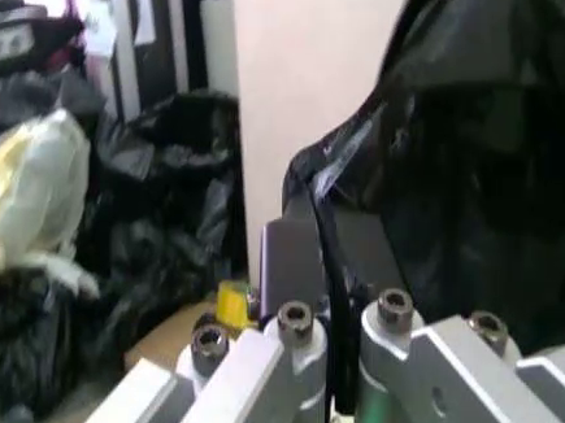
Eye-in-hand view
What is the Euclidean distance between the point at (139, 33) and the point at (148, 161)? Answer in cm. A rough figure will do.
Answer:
29 cm.
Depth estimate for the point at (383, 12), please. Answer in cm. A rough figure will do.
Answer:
51 cm.
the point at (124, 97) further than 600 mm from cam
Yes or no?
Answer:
Yes.
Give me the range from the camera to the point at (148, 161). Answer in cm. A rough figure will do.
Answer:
100 cm.
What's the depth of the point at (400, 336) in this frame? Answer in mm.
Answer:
84 mm.
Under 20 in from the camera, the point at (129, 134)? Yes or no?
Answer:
No.
